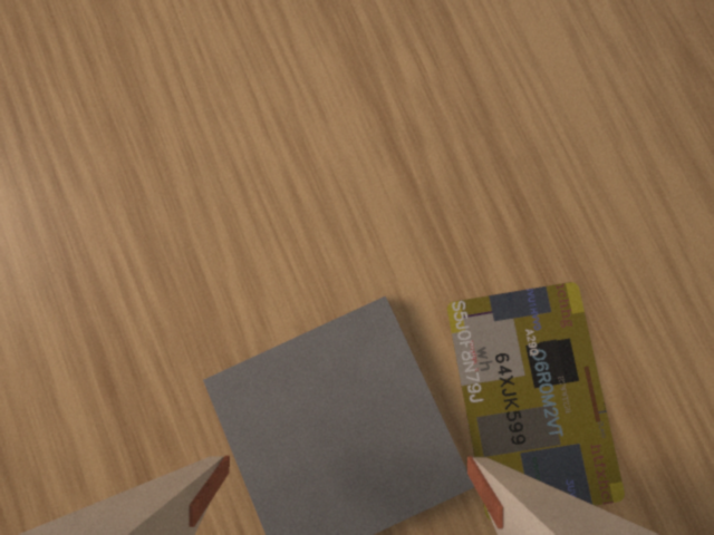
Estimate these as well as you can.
Query: Is the card still farther away than 9 cm along the line the tool tip is pointing? Answer in JSON.
Result: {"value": false}
Query: Is the tile still farther away than 1 cm along the line the tool tip is pointing? Answer in JSON.
Result: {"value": true}
Query: Is point (625,16) still farther away than 3 cm along the line the tool tip is pointing? Answer in JSON.
Result: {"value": true}
Query: Is point (569,478) still farther away than 5 cm along the line the tool tip is pointing? Answer in JSON.
Result: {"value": false}
Query: Is point (405,23) still farther away than 10 cm along the line the tool tip is pointing? Answer in JSON.
Result: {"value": false}
Query: Please report the left/right offset of the card from the gripper. (in cm) Answer in JSON. Positive means left.
Result: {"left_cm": -7.4}
Query: Please report the left/right offset of the tile from the gripper. (in cm) Answer in JSON. Positive means left.
Result: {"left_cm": 0.4}
